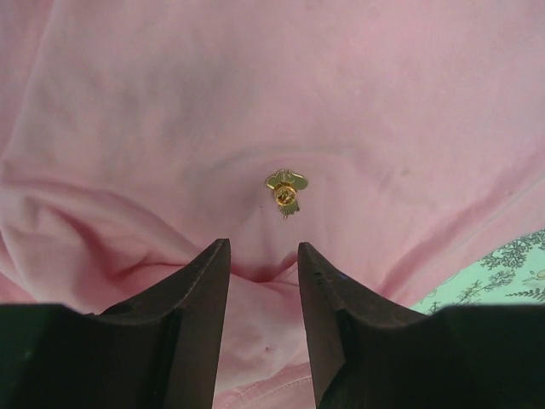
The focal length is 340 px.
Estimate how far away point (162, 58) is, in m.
0.14
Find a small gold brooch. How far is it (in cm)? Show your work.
Position in the image: (284, 183)
Edges: (275, 198), (308, 180)
Apparent span = √((308 − 275)² + (198 − 180)²) = 38 px
Physical span ≈ 2.0 cm
Depth = focal length × physical span / apparent span = 340 × 2.0 / 38 = 17.9 cm
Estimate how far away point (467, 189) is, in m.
0.19
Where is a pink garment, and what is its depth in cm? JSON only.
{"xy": [152, 112], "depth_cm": 15.5}
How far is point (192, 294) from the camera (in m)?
0.09
